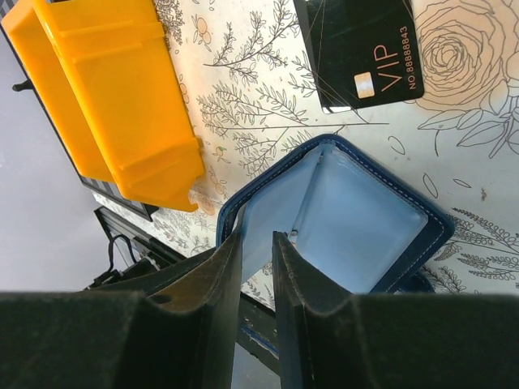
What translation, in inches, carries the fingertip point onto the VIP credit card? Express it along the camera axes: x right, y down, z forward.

1.8, -3.5, -0.3

